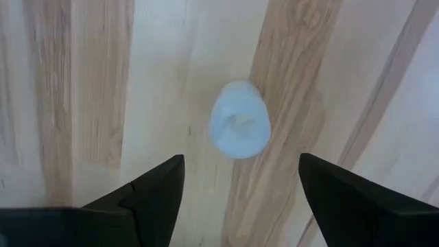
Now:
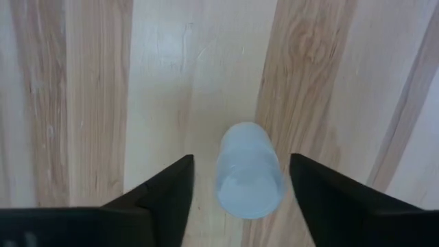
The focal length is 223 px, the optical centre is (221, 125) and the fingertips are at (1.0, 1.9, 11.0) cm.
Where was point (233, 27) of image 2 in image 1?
out of view
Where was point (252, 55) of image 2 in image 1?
[251, 16]
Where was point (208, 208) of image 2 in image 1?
[200, 160]
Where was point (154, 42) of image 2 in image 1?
out of view
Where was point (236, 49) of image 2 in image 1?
[237, 8]
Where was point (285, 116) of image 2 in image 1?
[278, 77]
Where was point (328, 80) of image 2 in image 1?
[321, 45]
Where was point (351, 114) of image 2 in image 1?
[338, 79]
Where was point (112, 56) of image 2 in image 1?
[117, 9]
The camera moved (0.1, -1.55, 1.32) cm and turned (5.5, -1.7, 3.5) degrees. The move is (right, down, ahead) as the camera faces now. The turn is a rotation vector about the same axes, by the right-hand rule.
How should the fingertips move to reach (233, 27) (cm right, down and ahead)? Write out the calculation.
Match in image 1: out of view, so can't triangulate
Estimated depth ≈ 13.6 cm
Right of the camera = (x - centre x) · depth / focal length = (233 - 221) · 13.6 / 223 = 0.7 cm
Down from the camera = (y - centre y) · depth / focal length = (27 - 125) · 13.6 / 223 = -6.0 cm
Offset = (right, down, depth) - fingertips = (0.7, -6.0, 13.6) - (1.0, 1.9, 11.0) = (-0.3, -7.9, 2.6) cm
Would closing now pinch that exact spot? no
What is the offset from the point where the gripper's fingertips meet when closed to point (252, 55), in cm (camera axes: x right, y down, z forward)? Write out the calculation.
Match in image 1: (251, 16)
Lens distortion: small
Without the rotation = (251, 16) rotated by (-5.5, 1.7, -3.5) degrees = (251, 39)
Shift in y = 39 - 55 = -16 px
Pixels from centre = 39 - 125 = -86 px
Depth = (focal length · move down - pixels from centre · move ahead) / shift = (223 · (-1.55) - (-86) · 1.32) / (-16) = (-345.65 - (-113.52)) / (-16) = -232.13 / (-16) = 14.5 cm
Right of the camera = (x - centre x) · depth / focal length = (252 - 221) · 14.5 / 223 = 2.0 cm
Down from the camera = (y - centre y) · depth / focal length = (55 - 125) · 14.5 / 223 = -4.6 cm
Offset = (right, down, depth) - fingertips = (2.0, -4.6, 14.5) - (1.0, 1.9, 11.0) = (1.0, -6.5, 3.5) cm
Would closing now pinch that exact spot? no
